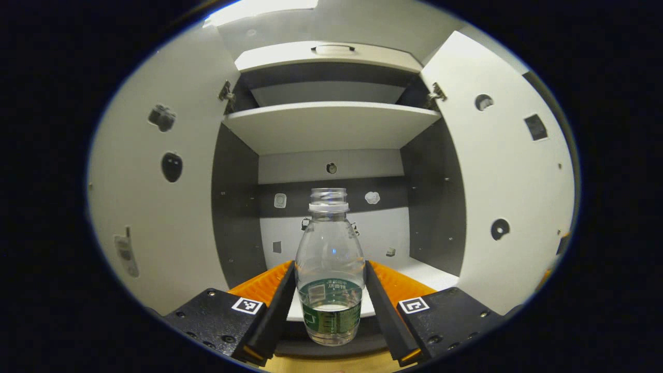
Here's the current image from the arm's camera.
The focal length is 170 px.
Prompt: Quick check: how far is the point at (400,243) from the point at (269,94) (cm)?
Response: 68.3 cm.

Prompt: Tell me how far it is between the point at (433,144) and the point at (365,246). Measure in cm.
Response: 39.2 cm.

Prompt: So which is further, the point at (433,144) or the point at (365,246)?
Response: The point at (365,246).

Prompt: How far away from the viewer does the point at (400,243) sit (cm)?
Response: 49.5 cm.

Prompt: the depth at the point at (314,68) (cm)?
Response: 31.0 cm.

Prompt: At what distance from the camera does the point at (269,94) appear (cm)?
Response: 40.0 cm.

Prompt: Which one is less deep in the scene, the point at (402,190) or the point at (196,205)?
Response: The point at (196,205).

